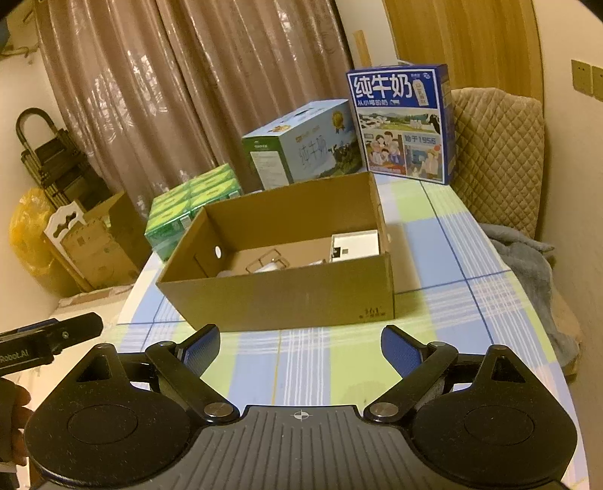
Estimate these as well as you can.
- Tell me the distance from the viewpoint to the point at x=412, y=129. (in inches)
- Close to 21.5 inches.
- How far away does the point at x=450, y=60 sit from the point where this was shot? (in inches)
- 20.2 inches from the camera.
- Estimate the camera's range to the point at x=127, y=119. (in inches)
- Maybe 52.8 inches.
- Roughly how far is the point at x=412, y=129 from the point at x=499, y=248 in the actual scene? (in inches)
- Somewhere around 17.6 inches.
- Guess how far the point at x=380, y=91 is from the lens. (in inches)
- Depth: 20.8 inches.
